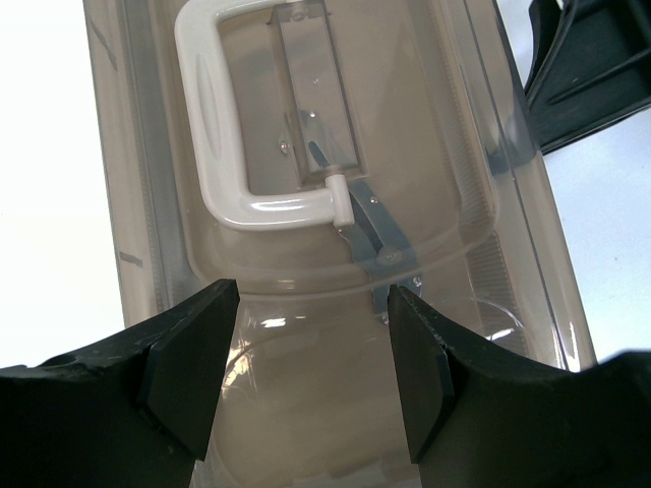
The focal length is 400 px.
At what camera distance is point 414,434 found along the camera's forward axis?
10.2 centimetres

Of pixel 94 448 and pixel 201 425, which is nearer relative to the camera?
pixel 94 448

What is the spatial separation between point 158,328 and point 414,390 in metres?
0.066

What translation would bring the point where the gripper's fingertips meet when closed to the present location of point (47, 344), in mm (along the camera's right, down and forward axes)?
(-233, 66, 186)

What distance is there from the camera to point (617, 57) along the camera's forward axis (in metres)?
0.203

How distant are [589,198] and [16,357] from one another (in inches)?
21.58

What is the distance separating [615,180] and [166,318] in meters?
0.454

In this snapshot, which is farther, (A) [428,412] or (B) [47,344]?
(B) [47,344]

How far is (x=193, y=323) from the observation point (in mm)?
104

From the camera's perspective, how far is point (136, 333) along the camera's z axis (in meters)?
0.092

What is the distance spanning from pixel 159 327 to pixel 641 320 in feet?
1.463

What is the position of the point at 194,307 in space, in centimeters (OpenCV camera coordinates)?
(-3.7, 1.7, 11.2)

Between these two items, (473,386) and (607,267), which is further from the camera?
(607,267)

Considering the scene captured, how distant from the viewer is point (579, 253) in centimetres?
38.3

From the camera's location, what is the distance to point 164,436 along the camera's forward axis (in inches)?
3.40

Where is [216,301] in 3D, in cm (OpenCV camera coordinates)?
(-3.4, 1.7, 12.4)

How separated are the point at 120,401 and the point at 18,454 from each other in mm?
18

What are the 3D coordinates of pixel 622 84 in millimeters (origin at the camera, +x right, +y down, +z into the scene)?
(155, -85, 204)

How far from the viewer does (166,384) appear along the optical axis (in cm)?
8.7

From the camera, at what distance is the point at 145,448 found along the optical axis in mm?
78

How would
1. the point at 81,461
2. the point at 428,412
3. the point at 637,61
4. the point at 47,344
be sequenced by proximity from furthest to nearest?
1. the point at 47,344
2. the point at 637,61
3. the point at 428,412
4. the point at 81,461

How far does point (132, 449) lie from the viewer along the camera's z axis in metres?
0.073

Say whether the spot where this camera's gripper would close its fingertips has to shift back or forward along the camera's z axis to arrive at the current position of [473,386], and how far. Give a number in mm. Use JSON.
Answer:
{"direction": "back", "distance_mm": 86}

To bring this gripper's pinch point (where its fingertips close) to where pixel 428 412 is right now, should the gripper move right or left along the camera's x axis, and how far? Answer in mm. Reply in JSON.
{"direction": "right", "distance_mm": 29}

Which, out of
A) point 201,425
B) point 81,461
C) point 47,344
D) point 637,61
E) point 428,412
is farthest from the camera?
point 47,344

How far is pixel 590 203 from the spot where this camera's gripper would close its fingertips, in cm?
36.8

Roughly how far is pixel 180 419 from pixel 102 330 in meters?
0.294
